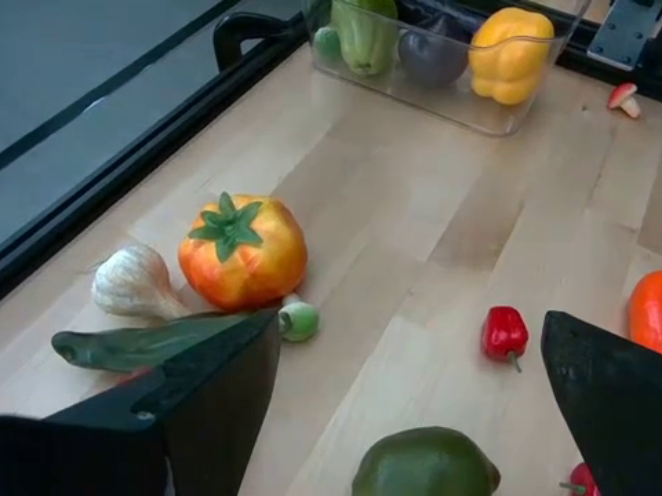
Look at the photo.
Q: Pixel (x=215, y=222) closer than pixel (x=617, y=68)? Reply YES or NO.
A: YES
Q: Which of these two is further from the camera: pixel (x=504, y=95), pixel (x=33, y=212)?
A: Pixel (x=33, y=212)
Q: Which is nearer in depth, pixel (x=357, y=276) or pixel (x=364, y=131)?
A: Pixel (x=357, y=276)
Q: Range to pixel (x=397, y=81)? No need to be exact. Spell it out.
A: Four hundred thirty-one millimetres
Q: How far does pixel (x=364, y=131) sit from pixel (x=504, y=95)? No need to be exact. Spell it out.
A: One hundred thirty-four millimetres
